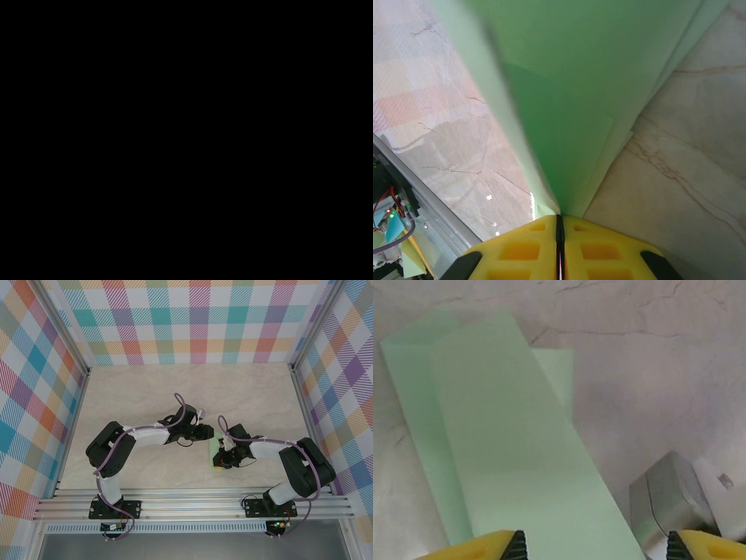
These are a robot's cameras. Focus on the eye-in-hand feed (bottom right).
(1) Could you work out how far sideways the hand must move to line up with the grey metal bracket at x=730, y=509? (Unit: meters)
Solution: 0.039 m right.
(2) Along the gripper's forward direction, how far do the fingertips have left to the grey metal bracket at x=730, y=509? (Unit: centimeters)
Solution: 2.8 cm.
